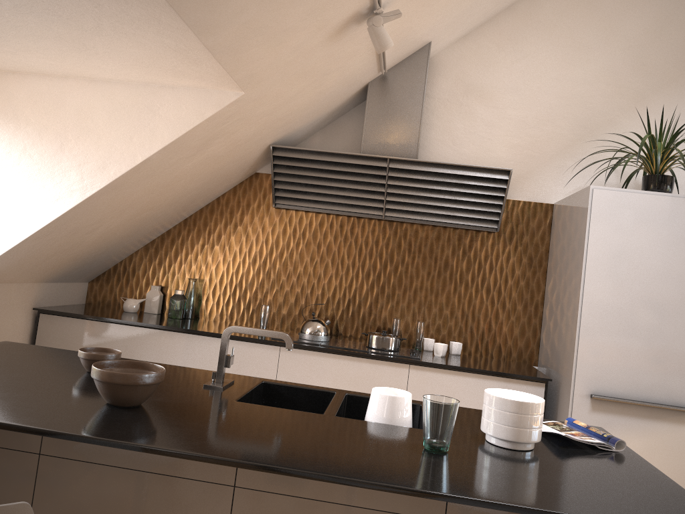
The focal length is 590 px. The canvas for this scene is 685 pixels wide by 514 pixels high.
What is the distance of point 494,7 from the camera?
3.93 m

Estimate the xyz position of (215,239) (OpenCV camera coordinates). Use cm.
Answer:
(-89, 6, 418)

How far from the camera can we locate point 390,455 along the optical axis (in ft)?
5.09

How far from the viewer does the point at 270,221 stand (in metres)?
4.15

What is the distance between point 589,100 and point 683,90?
1.99 ft

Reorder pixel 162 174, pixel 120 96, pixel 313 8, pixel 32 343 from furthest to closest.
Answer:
pixel 32 343 > pixel 162 174 > pixel 120 96 > pixel 313 8

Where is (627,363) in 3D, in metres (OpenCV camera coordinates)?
(1.49, 0.69, 3.10)

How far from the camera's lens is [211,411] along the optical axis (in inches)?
69.8

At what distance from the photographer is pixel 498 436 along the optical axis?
176 cm

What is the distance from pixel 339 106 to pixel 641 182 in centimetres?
206

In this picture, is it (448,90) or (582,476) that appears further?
(448,90)

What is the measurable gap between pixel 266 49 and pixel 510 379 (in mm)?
2194

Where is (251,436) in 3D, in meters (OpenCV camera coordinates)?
(-0.24, 0.54, 1.57)

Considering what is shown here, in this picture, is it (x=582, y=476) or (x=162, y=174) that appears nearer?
(x=582, y=476)

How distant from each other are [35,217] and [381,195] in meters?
2.04

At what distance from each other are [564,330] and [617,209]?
0.74 m

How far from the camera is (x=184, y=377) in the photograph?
220cm

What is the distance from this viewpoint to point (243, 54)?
8.43 feet

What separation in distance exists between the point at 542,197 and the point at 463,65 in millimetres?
1049

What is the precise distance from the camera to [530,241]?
3960 millimetres

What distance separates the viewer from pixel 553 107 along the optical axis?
4015 millimetres

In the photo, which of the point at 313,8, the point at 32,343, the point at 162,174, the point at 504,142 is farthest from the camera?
the point at 504,142
